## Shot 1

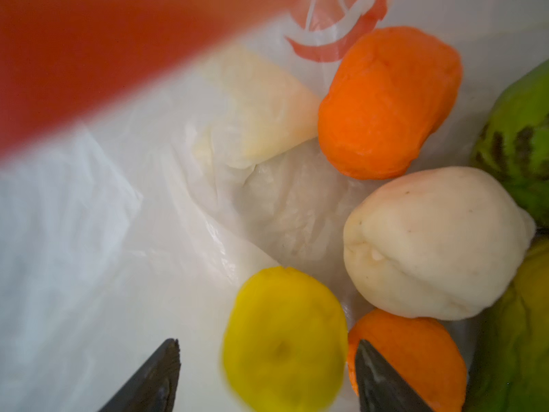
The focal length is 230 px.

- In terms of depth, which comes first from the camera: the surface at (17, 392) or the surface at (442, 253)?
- the surface at (442, 253)
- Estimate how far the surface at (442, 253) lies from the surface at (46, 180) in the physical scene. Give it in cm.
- 34.0 cm
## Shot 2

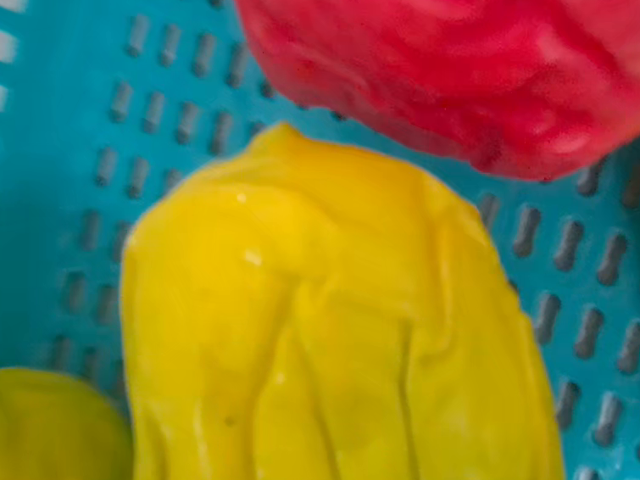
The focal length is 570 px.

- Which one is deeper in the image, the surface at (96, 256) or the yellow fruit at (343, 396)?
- the surface at (96, 256)
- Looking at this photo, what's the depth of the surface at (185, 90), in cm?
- 14.0 cm
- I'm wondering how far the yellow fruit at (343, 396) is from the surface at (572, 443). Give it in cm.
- 7.9 cm
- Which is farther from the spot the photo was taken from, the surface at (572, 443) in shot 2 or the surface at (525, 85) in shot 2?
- the surface at (572, 443) in shot 2
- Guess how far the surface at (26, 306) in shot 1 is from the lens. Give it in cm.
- 22.6 cm
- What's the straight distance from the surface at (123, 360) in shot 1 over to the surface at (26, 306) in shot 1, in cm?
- 13.1 cm
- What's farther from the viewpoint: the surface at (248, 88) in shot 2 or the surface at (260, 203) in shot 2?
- the surface at (248, 88) in shot 2
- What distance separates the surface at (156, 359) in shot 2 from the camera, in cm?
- 6.5 cm
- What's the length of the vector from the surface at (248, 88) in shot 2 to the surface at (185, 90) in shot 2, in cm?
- 1.6 cm
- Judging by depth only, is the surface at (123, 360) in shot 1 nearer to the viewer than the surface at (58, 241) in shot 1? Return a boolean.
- true
